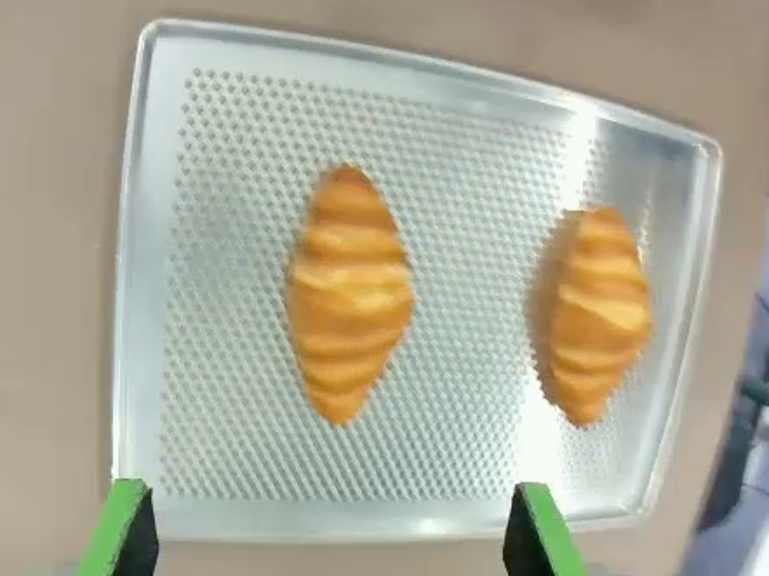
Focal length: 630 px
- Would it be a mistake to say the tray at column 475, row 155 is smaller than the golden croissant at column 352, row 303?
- Yes.
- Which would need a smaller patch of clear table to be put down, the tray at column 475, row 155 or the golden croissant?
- The golden croissant.
